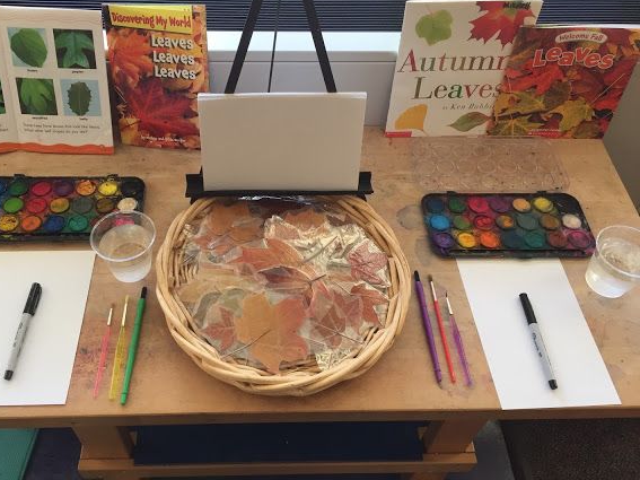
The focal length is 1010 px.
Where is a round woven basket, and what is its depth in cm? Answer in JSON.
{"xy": [303, 373], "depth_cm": 119.8}
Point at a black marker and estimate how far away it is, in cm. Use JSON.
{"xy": [538, 341], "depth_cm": 126.7}
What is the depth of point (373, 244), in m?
1.324
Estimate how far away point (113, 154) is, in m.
1.482
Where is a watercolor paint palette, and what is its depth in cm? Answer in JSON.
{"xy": [49, 207], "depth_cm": 139.5}
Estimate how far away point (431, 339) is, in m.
1.268
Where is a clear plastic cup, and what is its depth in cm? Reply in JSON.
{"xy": [124, 244], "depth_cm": 133.9}
